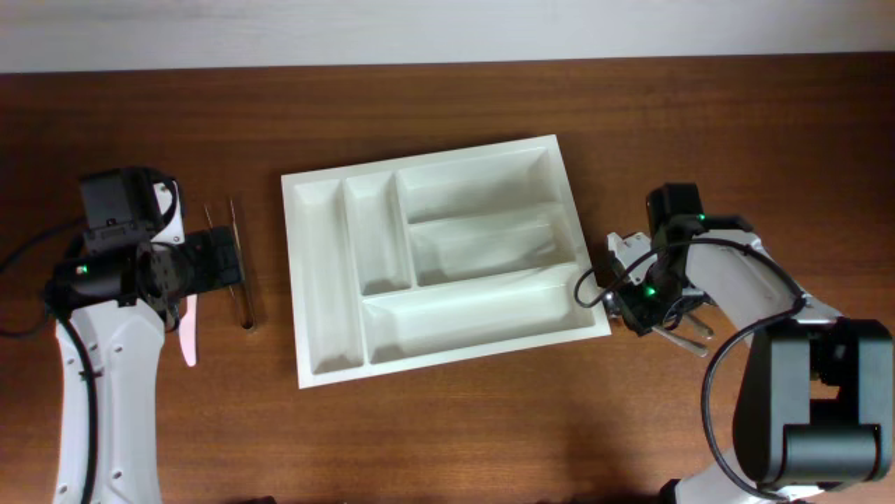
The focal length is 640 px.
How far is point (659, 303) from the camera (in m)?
0.796
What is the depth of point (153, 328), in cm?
50.0
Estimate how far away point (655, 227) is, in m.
0.774
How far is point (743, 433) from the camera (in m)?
0.505
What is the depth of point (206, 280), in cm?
68.8
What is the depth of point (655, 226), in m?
0.774
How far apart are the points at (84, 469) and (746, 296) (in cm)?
52.3
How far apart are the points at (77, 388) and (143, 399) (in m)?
0.043
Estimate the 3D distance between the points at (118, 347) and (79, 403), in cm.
4.5
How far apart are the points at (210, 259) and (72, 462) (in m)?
0.298
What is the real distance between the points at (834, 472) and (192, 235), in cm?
62.4
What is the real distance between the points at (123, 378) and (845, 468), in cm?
52.6
